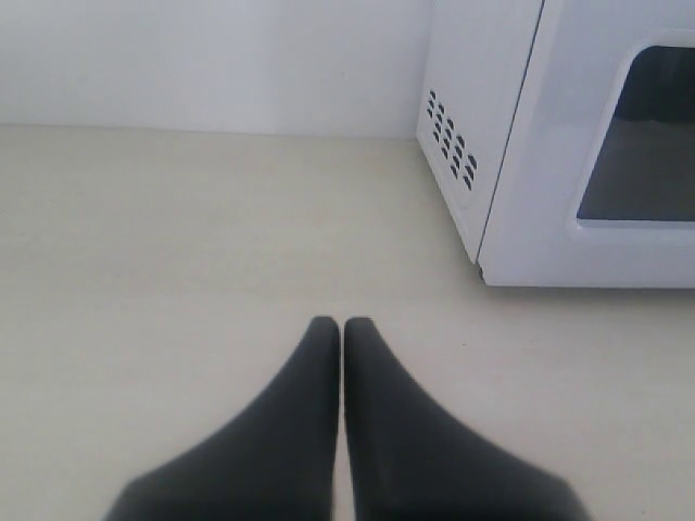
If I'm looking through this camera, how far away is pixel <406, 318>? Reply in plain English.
The depth of pixel <406, 318> is 40.2 cm.
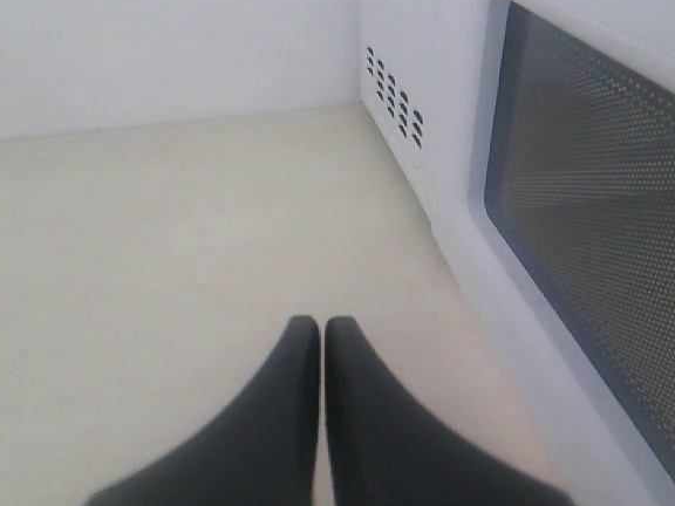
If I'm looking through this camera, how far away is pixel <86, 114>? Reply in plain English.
The depth of pixel <86, 114> is 61.6 cm.
